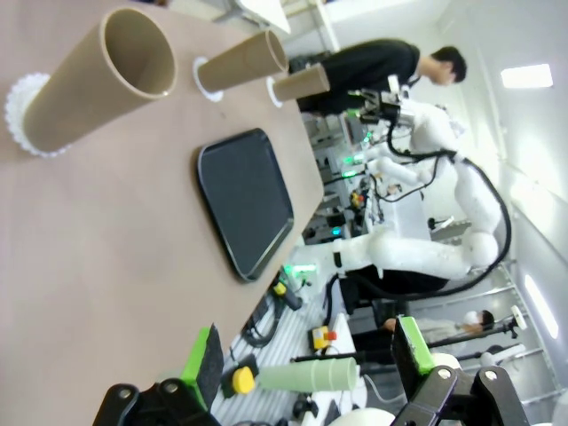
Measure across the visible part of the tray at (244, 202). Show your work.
Actual span ≈ 26.4 cm
Edges: (225, 138), (268, 261)
Span in pixels = sqrt((268 - 225)^2 + (261 - 138)^2) = 130 px
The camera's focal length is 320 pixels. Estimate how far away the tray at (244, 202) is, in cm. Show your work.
Distance from the camera = focal length * actual span / span in pixels = 320 * 26.4 / 130 = 65.0 cm
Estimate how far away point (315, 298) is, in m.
1.302
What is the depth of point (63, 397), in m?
0.226
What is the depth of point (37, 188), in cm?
25.7
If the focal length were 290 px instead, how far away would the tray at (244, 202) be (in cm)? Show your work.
Distance from the camera = focal length * actual span / span in pixels = 290 * 26.4 / 130 = 58.9 cm
